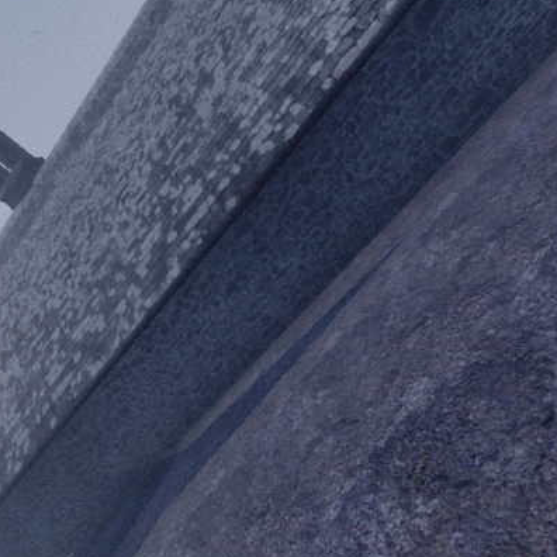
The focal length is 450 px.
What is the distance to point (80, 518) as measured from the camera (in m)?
13.2

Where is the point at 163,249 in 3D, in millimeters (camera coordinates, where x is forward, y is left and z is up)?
(11486, 2886, 670)

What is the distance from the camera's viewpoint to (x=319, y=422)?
6345 millimetres

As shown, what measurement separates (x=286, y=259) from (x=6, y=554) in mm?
13285

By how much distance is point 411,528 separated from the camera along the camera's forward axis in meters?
3.65

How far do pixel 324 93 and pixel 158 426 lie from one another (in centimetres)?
937

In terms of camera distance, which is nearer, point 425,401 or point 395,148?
point 425,401

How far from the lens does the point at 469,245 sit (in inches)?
258

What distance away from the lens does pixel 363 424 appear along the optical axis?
5.40m

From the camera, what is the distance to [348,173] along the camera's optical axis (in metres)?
10.3

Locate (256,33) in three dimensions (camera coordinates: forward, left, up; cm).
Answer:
(1168, 53, 588)

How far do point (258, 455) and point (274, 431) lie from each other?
48cm

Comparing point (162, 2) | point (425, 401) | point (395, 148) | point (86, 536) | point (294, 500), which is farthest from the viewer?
point (162, 2)

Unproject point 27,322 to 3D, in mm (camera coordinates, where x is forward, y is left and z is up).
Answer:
(14658, 8218, -1508)

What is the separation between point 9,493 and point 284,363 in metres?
10.0

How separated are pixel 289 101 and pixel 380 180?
2.65 m

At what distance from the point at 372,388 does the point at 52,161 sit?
15.3m

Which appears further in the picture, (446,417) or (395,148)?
(395,148)

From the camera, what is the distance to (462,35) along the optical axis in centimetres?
961

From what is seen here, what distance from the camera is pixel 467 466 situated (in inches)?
144

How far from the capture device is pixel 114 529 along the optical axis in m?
11.4

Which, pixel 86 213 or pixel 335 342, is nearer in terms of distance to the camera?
pixel 335 342

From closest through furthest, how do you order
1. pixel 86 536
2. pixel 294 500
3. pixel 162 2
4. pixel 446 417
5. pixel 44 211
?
pixel 446 417 < pixel 294 500 < pixel 86 536 < pixel 162 2 < pixel 44 211
